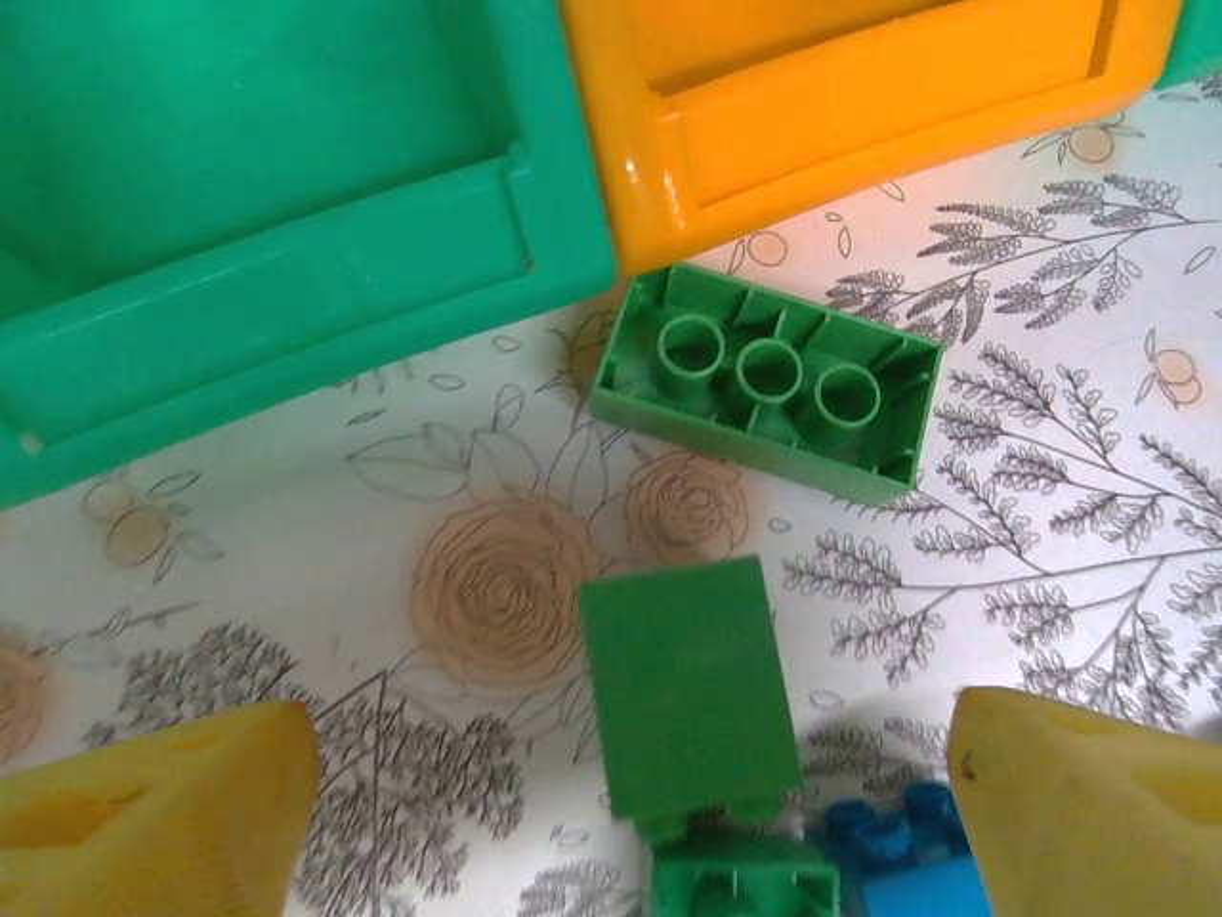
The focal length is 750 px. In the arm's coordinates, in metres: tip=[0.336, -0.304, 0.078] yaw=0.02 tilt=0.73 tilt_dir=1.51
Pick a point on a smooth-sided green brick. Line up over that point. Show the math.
Smooth-sided green brick: at (690, 679)
Going straight down, the gripper lands at: (618, 718)
Gap right in the picture: about 0.012 m
Gap up in the picture: about 0.006 m
Picture right, in the arm's axes = (cos(yaw), sin(yaw)) = (cos(0.02), sin(0.02)) = (1.000, 0.020)
Picture up, in the arm's axes = (-sin(yaw), cos(yaw)) = (-0.020, 1.000)
Move = gap right * picture right + gap up * picture up = 0.012 * (1.000, 0.020) + 0.006 * (-0.020, 1.000) = (0.012, 0.006) m
New position = tip + move = (0.336, -0.304) + (0.012, 0.006) = (0.348, -0.298) m
Length of the move = sqrt(0.012^2 + 0.006^2) = 0.013 m
Lined up to begin with (within 0.02 m)? 0.013 < 0.02, so yes
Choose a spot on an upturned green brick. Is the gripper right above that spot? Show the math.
Upturned green brick: at (768, 383)
Going straight down, the gripper lands at: (618, 718)
Gap right in the picture: about 0.033 m
Gap up in the picture: about 0.064 m
Picture right, in the arm's axes = (cos(yaw), sin(yaw)) = (cos(0.02), sin(0.02)) = (1.000, 0.020)
Picture up, in the arm's axes = (-sin(yaw), cos(yaw)) = (-0.020, 1.000)
Move = gap right * picture right + gap up * picture up = 0.033 * (1.000, 0.020) + 0.064 * (-0.020, 1.000) = (0.032, 0.065) m
New position = tip + move = (0.336, -0.304) + (0.032, 0.065) = (0.368, -0.239) m
Length of the move = sqrt(0.032^2 + 0.065^2) = 0.072 m
Lined up (within 0.02 m)? 0.072 >= 0.02, so no
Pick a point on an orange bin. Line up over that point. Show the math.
Orange bin: at (860, 115)
Going straight down, the gripper lands at: (618, 718)
Gap right in the picture: about 0.046 m
Gap up in the picture: about 0.107 m
Picture right, in the arm's axes = (cos(yaw), sin(yaw)) = (cos(0.02), sin(0.02)) = (1.000, 0.020)
Picture up, in the arm's axes = (-sin(yaw), cos(yaw)) = (-0.020, 1.000)
Move = gap right * picture right + gap up * picture up = 0.046 * (1.000, 0.020) + 0.107 * (-0.020, 1.000) = (0.044, 0.108) m
New position = tip + move = (0.336, -0.304) + (0.044, 0.108) = (0.380, -0.196) m
Length of the move = sqrt(0.044^2 + 0.108^2) = 0.117 m
Lined up to begin with (within 0.02 m)? 0.117 >= 0.02, so no
